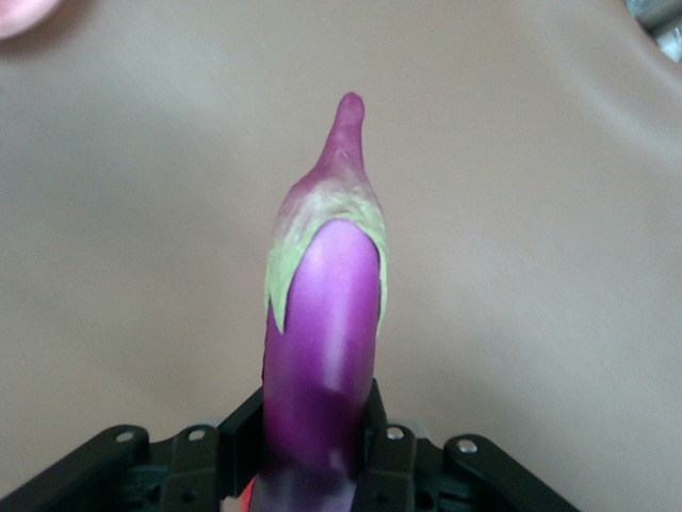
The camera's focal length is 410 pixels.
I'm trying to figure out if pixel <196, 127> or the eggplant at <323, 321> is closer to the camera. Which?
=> Going with the eggplant at <323, 321>.
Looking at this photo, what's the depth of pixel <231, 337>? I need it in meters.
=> Approximately 0.411 m.
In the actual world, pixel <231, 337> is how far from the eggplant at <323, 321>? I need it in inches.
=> 12.7 in
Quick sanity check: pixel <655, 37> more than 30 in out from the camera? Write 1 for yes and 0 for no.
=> 0
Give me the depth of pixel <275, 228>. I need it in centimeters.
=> Depth: 12.1 cm.
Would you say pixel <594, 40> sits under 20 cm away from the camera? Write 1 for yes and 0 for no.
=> 0
